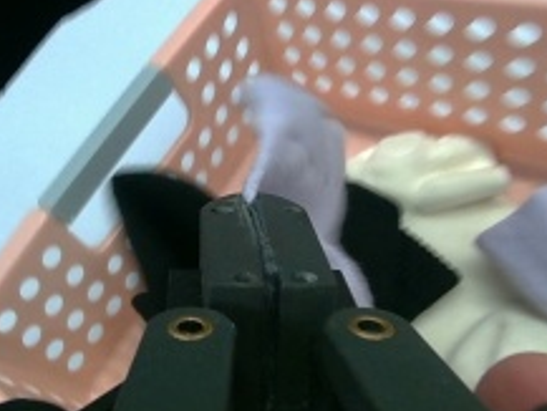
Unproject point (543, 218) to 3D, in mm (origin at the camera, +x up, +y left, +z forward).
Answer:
(-4, -88, 192)

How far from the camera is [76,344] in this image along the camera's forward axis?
0.231 m

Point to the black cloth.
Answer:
(160, 215)

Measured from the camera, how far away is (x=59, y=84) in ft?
1.288

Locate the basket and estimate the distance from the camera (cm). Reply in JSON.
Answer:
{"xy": [36, 291], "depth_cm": 21.2}

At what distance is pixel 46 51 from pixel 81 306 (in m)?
0.273

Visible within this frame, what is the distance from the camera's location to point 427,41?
227 mm

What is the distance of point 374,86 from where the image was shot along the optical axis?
0.262m

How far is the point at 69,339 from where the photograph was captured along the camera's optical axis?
0.746 feet

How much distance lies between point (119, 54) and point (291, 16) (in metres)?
0.182

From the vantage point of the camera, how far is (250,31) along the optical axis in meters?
0.265

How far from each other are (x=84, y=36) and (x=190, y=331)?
1.304 ft

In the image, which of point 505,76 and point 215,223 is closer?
point 215,223

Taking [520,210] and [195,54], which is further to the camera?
[195,54]

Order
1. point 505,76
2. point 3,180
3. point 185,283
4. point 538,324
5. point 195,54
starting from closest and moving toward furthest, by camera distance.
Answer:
point 185,283 < point 538,324 < point 505,76 < point 195,54 < point 3,180

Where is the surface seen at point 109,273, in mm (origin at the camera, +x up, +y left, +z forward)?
(-30, 73, 237)

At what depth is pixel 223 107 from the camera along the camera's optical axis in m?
0.268

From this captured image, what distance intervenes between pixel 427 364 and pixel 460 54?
183mm

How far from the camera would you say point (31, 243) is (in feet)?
0.662
